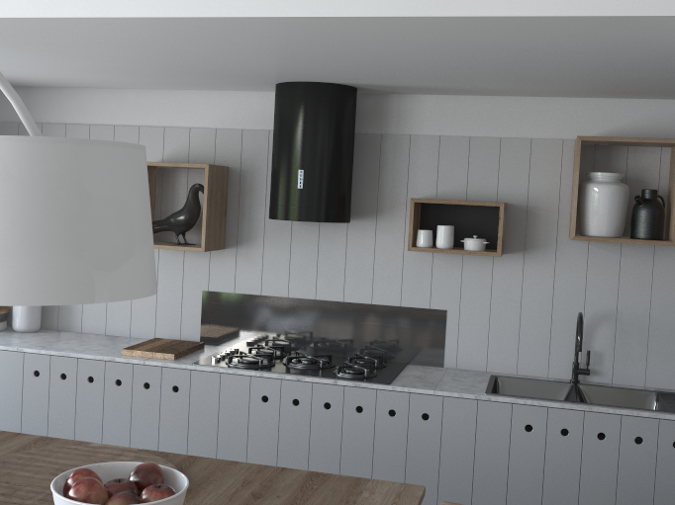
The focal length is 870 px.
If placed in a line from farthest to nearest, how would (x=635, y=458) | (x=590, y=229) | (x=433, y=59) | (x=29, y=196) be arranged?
(x=590, y=229), (x=635, y=458), (x=433, y=59), (x=29, y=196)

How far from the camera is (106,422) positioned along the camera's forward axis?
14.3 ft

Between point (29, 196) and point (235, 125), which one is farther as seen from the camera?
point (235, 125)

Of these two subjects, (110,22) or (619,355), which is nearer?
(110,22)

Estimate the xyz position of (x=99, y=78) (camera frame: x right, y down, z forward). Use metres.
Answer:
(-1.23, -0.90, 4.46)

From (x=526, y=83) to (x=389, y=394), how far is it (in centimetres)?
154

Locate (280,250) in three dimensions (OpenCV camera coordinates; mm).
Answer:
(-307, -11, 4705)

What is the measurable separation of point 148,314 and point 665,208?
2777mm

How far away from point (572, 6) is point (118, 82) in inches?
110

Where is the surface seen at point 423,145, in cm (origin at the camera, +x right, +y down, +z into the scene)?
(44, -55, 450)

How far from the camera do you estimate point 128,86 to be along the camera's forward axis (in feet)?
15.6

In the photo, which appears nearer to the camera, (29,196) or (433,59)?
(29,196)

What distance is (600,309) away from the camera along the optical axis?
4.34 meters

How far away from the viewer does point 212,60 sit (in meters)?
3.66

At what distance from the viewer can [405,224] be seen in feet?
14.9

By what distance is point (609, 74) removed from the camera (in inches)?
139

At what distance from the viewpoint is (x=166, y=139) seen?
4.82 m

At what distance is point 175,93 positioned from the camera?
4.81m

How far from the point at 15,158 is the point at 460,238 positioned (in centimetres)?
323

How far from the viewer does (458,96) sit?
4.45 metres

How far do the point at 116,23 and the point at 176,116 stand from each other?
1.91 metres

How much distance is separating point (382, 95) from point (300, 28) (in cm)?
174

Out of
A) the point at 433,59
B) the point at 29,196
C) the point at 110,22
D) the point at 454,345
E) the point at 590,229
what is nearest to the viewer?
the point at 29,196
